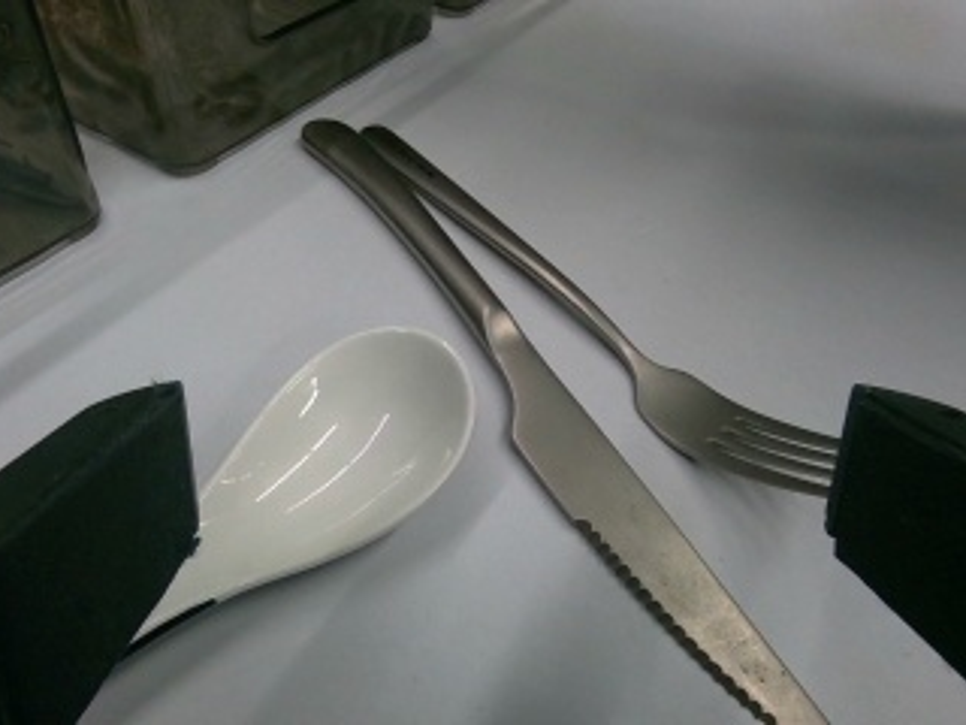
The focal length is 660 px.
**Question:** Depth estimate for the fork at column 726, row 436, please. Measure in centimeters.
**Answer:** Approximately 16.1 centimeters.

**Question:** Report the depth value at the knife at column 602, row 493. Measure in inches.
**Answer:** I'd say 5.8 inches.

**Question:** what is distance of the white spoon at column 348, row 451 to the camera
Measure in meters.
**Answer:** Estimated at 0.139 meters.

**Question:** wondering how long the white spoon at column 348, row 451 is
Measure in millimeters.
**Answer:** Estimated 76 millimeters.

